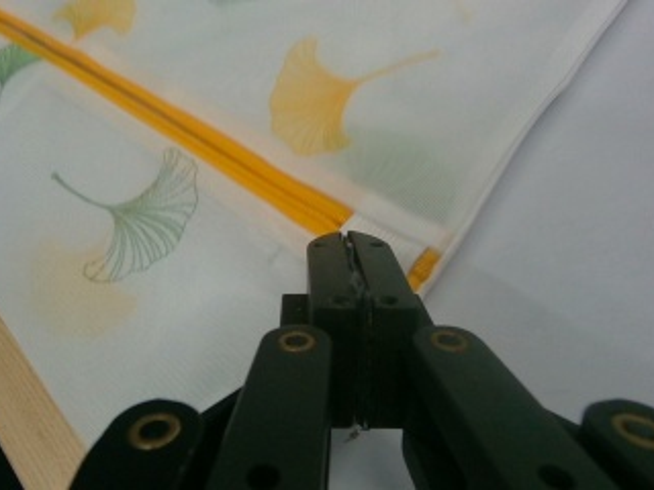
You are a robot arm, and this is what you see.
Operator: What's the depth of point (119, 344) in this frame? Tell me briefly.
Robot: The range from the camera to point (119, 344) is 0.137 m.
Operator: Please report how much more distance separates the camera from point (76, 115) than from point (334, 129). Answer in a sentence.
Robot: Compared with point (334, 129), point (76, 115) is farther from the lens by 0.037 m.
Operator: In this picture, how far from the camera is point (7, 117)? Tell me briefly.
Robot: The camera is separated from point (7, 117) by 0.200 m.
Operator: Quick one: depth of point (21, 439)? Answer in a sentence.
Robot: As far as I can tell, point (21, 439) is 0.150 m from the camera.
Operator: Let me know the depth of point (60, 72). Answer in a sentence.
Robot: Relative to the camera, point (60, 72) sits at a depth of 0.206 m.
Operator: Point (21, 439) from point (334, 129), distance? Tell me briefly.
Robot: As the crow flies, point (21, 439) to point (334, 129) is 0.153 m.
Operator: Could you work out the distance between point (7, 117) and point (119, 344)? Tell me briefly.
Robot: The straight-line distance between point (7, 117) and point (119, 344) is 0.140 m.
